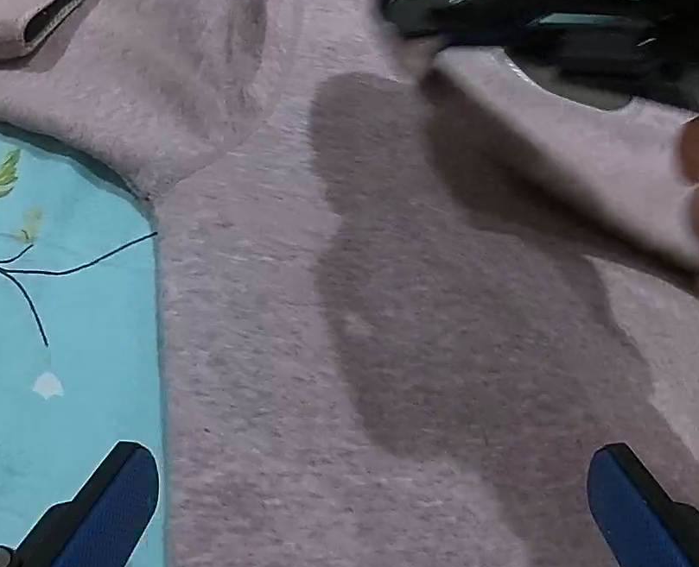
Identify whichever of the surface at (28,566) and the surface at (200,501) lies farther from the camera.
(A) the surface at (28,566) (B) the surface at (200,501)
B

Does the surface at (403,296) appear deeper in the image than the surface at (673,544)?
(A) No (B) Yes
B

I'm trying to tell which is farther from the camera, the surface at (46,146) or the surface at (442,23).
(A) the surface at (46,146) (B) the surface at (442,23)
A

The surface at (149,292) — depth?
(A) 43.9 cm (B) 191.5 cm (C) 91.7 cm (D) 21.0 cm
D

